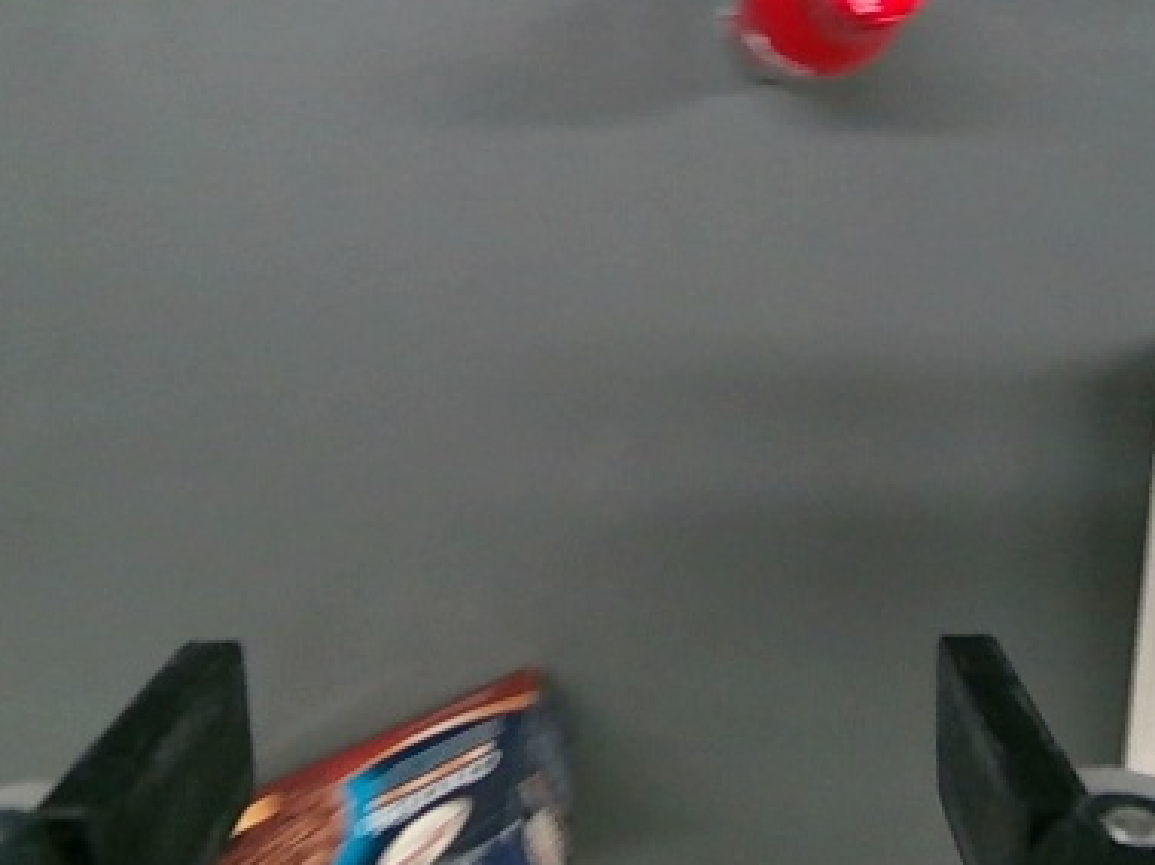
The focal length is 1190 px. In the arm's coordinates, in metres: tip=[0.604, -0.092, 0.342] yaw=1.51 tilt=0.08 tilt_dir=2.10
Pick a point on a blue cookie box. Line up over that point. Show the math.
Blue cookie box: pixel (382, 851)
Spot straight below the gripper: (580, 295)
Offset right in the image ≈ -0.079 m
Offset up in the image ≈ -0.198 m
Image right, in the arm's axes = (cos(yaw), sin(yaw)) = (cos(1.51), sin(1.51)) = (0.061, 0.998)
Image up, in the arm's axes = (-sin(yaw), cos(yaw)) = (-0.998, 0.061)
Move = offset right · image right + offset up · image up = -0.079 · (0.061, 0.998) + (-0.198) · (-0.998, 0.061) = (0.193, -0.091) m
Goal = tip + move = (0.604, -0.092) + (0.193, -0.091) = (0.797, -0.183) m
Length of the move = √(0.193² + (-0.091)²) = 0.213 m
Lined up already (within 0.02 m)? 0.213 ≥ 0.02, so no
